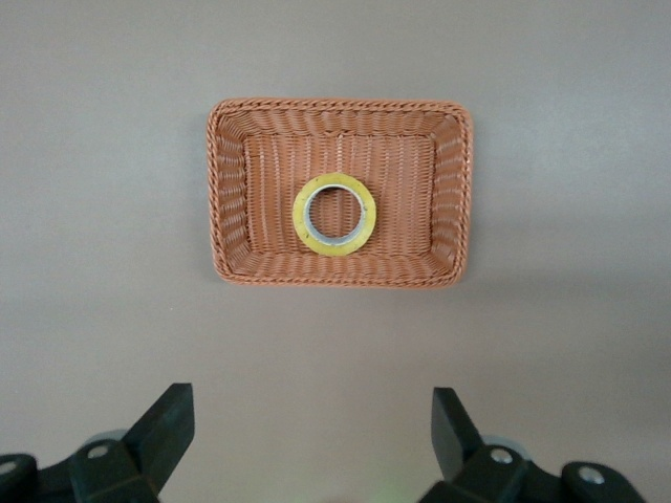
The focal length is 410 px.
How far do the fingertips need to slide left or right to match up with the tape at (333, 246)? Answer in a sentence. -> The left/right displacement of the tape at (333, 246) relative to the tool tip is 0.3 cm right.
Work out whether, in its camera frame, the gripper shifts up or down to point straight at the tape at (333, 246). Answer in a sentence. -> Going by the hand-eye camera, the hand must shift toward the tape at (333, 246) up.
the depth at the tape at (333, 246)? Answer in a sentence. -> From where the picture was taken, the tape at (333, 246) is about 55.6 cm away.
